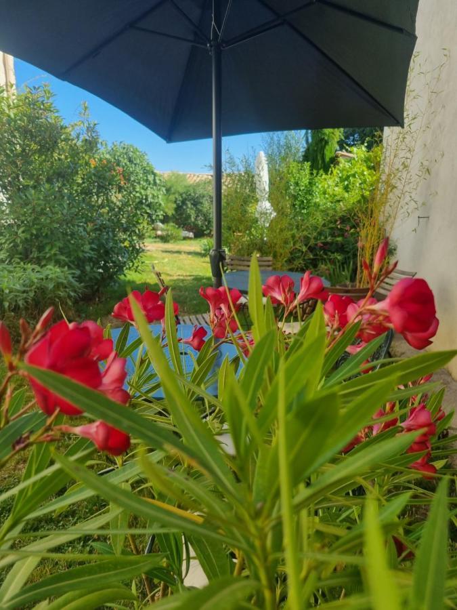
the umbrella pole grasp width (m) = 0.04
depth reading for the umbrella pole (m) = 2.99
